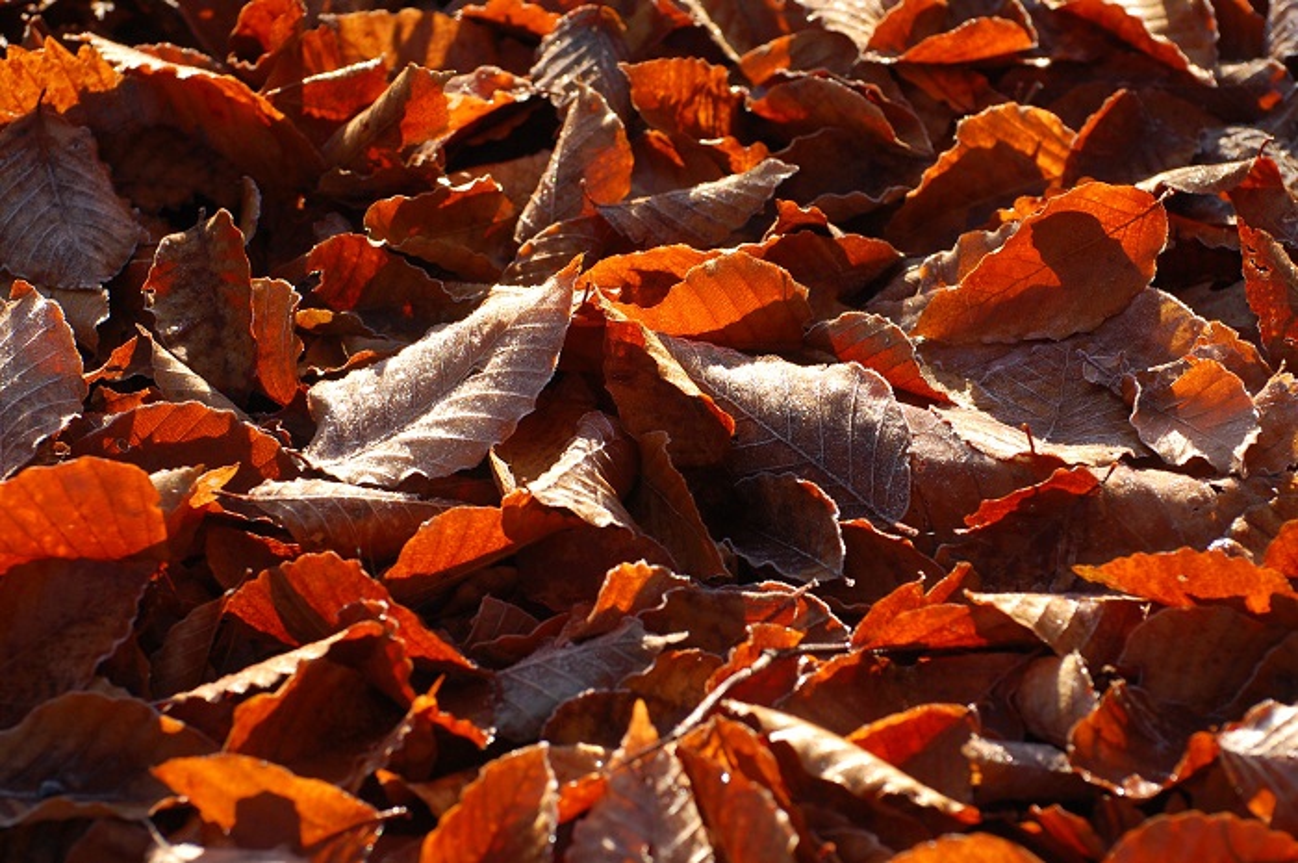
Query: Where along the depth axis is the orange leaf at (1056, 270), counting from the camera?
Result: about 0.604 m
